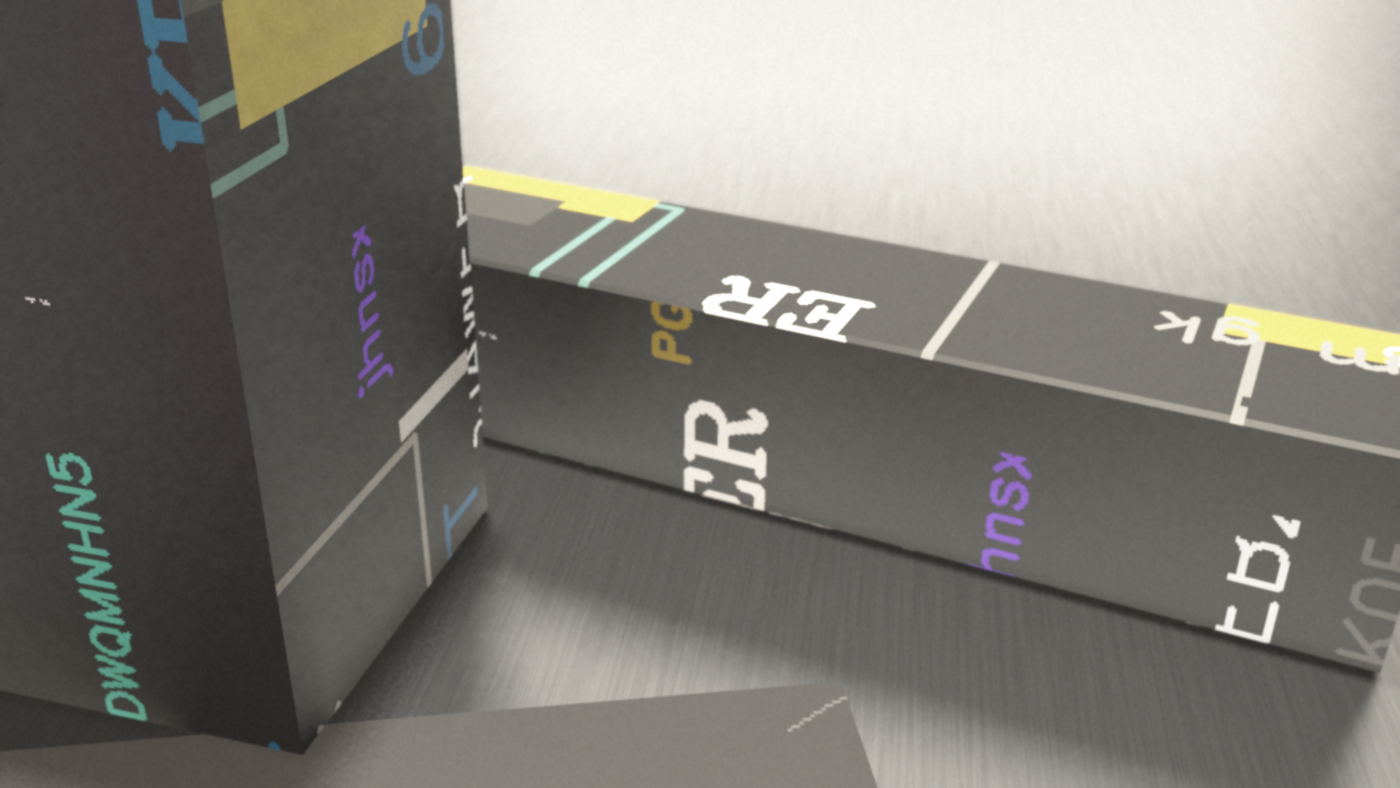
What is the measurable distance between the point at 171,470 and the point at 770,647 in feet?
0.30

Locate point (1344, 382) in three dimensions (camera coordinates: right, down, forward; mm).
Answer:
(98, -2, 215)

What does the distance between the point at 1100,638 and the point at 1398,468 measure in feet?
0.16

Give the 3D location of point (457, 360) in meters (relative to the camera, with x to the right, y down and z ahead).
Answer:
(-0.039, -0.005, 0.227)

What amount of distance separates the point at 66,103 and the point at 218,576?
6.2cm

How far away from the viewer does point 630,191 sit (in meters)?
0.39

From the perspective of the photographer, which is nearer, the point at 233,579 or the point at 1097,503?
the point at 233,579

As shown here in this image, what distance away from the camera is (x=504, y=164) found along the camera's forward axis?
40.9cm

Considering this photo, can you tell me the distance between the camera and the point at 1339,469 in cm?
20.1

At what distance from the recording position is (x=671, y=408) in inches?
9.76

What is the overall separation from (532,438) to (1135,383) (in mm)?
110

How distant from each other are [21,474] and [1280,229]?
310 millimetres

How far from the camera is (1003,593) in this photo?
23.0cm

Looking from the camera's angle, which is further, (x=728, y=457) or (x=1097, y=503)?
(x=728, y=457)

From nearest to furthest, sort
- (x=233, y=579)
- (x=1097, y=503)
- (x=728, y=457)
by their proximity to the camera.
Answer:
(x=233, y=579) → (x=1097, y=503) → (x=728, y=457)

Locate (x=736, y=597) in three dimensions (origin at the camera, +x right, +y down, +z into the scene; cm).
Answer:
(0.6, 3.3, 22.8)

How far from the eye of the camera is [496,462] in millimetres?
264

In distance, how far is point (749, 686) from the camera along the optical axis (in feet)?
0.69

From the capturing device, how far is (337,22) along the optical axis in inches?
6.93

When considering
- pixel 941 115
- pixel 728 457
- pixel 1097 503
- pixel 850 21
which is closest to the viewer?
pixel 1097 503

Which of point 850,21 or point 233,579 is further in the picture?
point 850,21

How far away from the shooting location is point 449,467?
23.0 cm

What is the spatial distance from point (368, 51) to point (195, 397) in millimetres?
51
